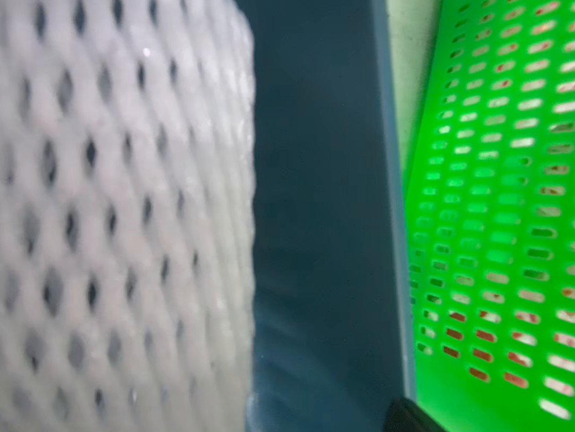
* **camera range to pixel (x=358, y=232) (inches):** 3.9
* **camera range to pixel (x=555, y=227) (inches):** 5.5
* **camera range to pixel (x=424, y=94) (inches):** 8.3
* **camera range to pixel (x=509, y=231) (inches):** 6.0
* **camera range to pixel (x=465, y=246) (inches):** 6.6
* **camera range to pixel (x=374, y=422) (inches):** 4.3
